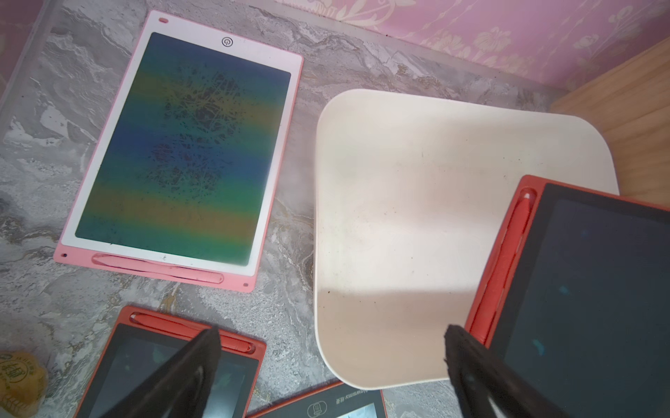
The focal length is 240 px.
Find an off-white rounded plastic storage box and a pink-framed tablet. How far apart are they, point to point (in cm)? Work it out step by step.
Off-white rounded plastic storage box: at (422, 163), depth ≈ 31.9 cm
Pink-framed tablet: at (173, 205), depth ≈ 25.2 cm
Gap in the image plane ≈ 29.7 cm
Depth gap = 31.9 - 25.2 = 6.7 cm
Distance = √(gap in the image plane² + depth gap²) = √(29.7² + 6.7²) = 30.4 cm
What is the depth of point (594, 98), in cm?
32.3
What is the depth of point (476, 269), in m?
0.305
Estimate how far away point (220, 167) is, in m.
0.268
